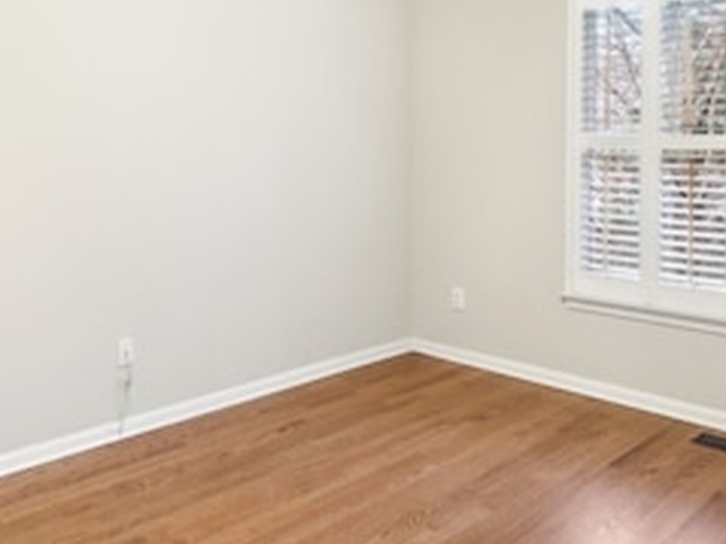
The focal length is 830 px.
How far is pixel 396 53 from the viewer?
4.50 m

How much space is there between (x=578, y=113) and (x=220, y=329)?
1.96 m

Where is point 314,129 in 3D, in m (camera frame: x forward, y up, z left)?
(4.15, 0.74, 0.24)

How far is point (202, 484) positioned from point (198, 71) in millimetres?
1706

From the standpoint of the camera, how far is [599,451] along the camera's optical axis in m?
3.42

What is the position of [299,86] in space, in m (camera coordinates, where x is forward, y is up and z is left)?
(4.04, 0.93, 0.31)

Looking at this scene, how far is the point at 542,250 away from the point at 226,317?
1.58 metres

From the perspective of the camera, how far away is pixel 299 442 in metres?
3.53

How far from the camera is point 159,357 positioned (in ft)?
12.1

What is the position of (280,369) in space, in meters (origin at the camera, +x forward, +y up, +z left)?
(4.18, -0.44, 0.39)

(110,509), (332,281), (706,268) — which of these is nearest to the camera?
(110,509)

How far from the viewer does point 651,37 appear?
3580 mm

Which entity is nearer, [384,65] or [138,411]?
[138,411]

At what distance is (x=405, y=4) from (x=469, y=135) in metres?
0.85

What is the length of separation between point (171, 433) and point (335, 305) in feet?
3.66

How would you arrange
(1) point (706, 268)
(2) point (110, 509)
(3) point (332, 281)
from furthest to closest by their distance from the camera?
(3) point (332, 281), (1) point (706, 268), (2) point (110, 509)

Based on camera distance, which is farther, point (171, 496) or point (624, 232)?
point (624, 232)

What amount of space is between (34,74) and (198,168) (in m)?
0.83

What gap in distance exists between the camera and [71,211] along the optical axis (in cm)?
329

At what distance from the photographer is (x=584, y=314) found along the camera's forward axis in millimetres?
4038

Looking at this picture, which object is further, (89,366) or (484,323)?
(484,323)

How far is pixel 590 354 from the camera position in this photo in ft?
13.3

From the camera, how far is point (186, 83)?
358 cm
